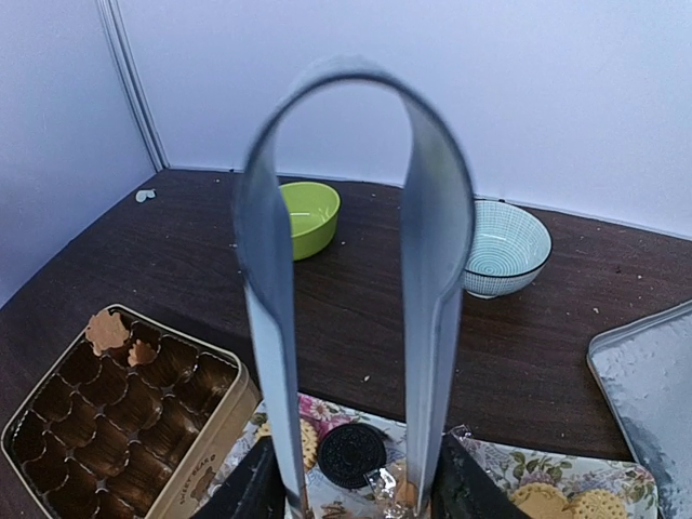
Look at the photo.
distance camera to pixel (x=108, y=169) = 628 millimetres
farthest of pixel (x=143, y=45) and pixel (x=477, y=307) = pixel (x=143, y=45)
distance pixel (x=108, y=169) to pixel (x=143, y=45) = 260 millimetres
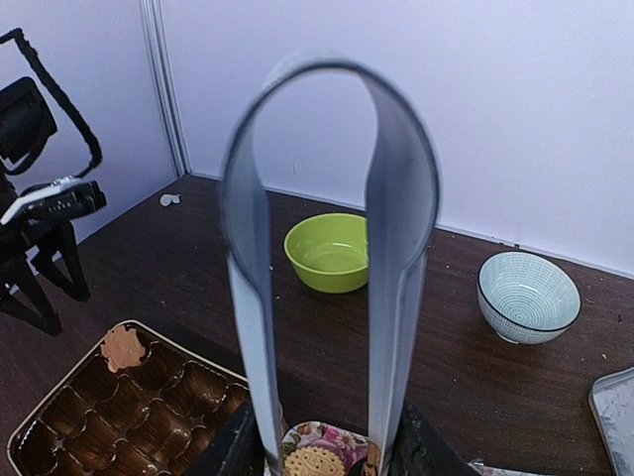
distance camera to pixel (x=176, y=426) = 231 millimetres
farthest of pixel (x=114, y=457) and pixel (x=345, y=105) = pixel (x=345, y=105)
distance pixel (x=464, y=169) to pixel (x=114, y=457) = 521 millimetres
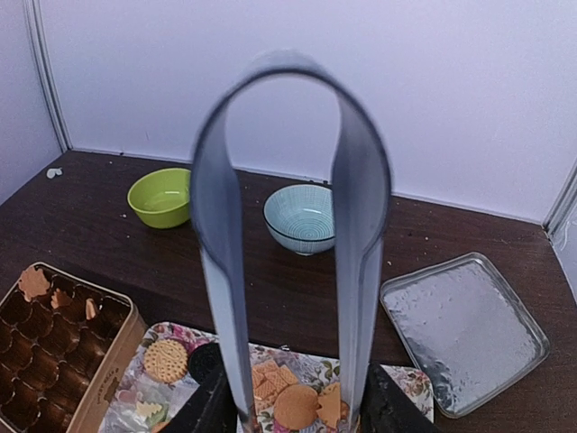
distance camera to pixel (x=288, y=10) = 394 millimetres
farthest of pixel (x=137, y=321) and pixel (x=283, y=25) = pixel (x=283, y=25)
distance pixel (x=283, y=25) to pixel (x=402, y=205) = 350 millimetres
